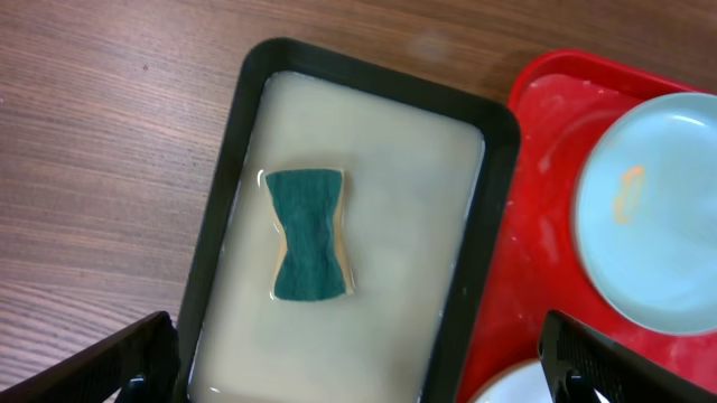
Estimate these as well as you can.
Query: To centre the red tray near (576, 90) by extending the frame, which side should I extend, right or left?
1. left 2. right
Result: 2.
Query: Suppose you trimmed away the left half of the picture. Would most of the red tray near (576, 90) remain?
1. yes 2. no
Result: 1.
